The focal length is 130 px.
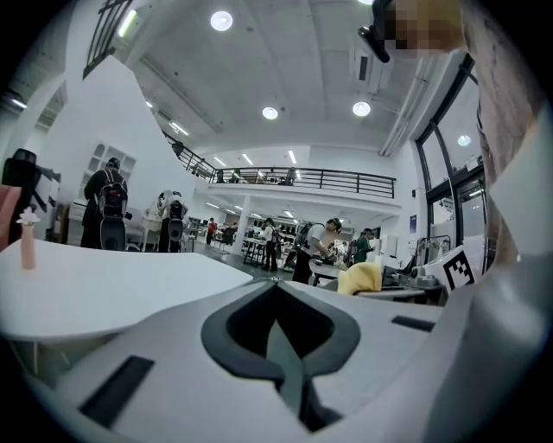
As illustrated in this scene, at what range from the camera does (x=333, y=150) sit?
4.588 meters

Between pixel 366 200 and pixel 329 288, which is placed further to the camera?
pixel 366 200

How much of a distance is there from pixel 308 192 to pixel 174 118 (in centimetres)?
779.5

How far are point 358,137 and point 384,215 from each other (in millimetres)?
3198

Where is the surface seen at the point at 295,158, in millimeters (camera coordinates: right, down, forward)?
(1083, -3485, 6974)

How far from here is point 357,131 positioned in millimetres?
4023

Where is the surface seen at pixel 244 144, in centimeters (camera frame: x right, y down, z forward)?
(-160.8, -383.2, 594.2)

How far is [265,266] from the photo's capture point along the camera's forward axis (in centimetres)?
389.4

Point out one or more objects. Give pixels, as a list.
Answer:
- cloth (361,278)

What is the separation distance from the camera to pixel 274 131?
5.216 metres

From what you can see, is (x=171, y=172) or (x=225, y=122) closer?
(x=171, y=172)

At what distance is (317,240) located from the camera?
2.087 meters

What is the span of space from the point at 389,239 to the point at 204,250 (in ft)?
20.550

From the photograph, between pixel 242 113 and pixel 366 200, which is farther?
pixel 242 113

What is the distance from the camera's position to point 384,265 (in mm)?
3208

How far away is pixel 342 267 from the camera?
1.681m

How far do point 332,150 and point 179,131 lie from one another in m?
8.228

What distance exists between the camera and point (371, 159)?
13.192 feet
